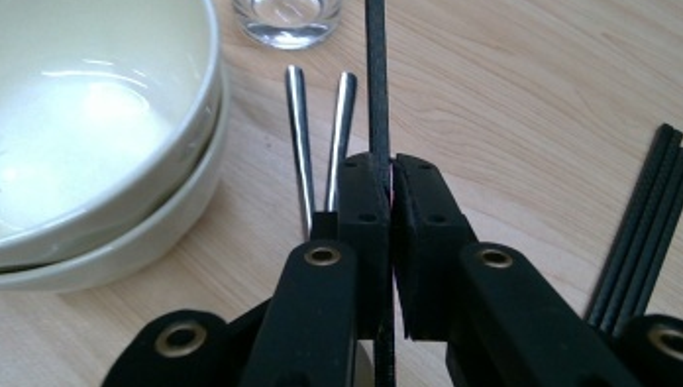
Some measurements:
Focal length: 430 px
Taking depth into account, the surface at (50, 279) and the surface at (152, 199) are 0.038 m apart.
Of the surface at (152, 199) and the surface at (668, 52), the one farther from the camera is the surface at (668, 52).
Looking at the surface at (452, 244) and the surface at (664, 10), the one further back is the surface at (664, 10).
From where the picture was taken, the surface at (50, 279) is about 0.122 m away.
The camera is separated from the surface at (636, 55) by 0.271 m.
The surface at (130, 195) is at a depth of 0.107 m.
